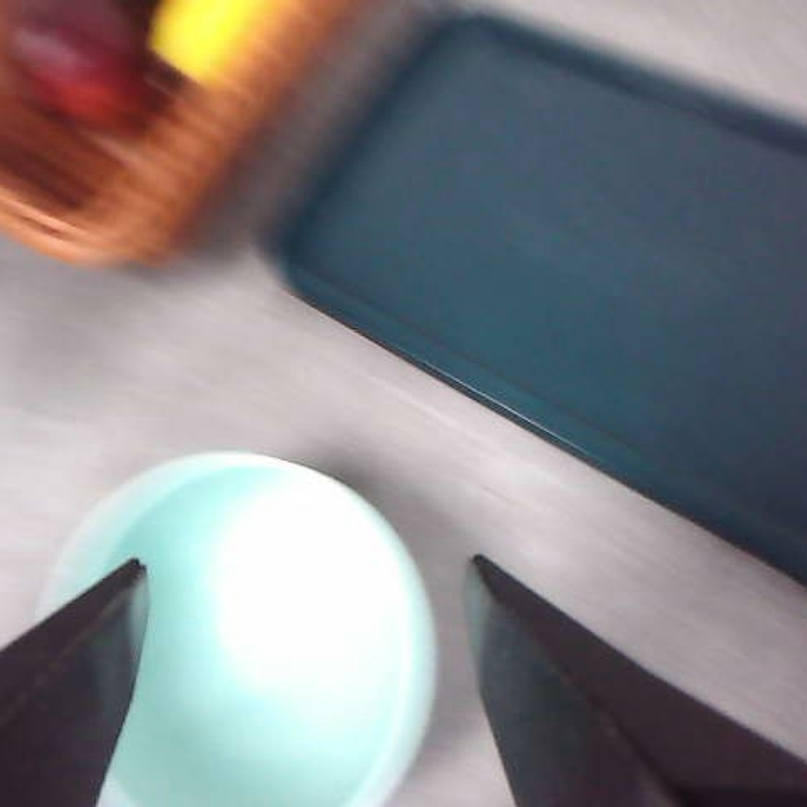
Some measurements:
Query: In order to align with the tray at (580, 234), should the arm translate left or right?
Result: right
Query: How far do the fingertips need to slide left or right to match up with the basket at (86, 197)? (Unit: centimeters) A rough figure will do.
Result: left: 10 centimeters
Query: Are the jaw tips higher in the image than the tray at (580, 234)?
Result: no
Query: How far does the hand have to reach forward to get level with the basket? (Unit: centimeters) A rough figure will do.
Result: ~27 centimeters
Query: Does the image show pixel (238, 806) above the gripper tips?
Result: no
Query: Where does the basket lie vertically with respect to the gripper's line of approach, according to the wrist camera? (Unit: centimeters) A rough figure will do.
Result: up: 3 centimeters
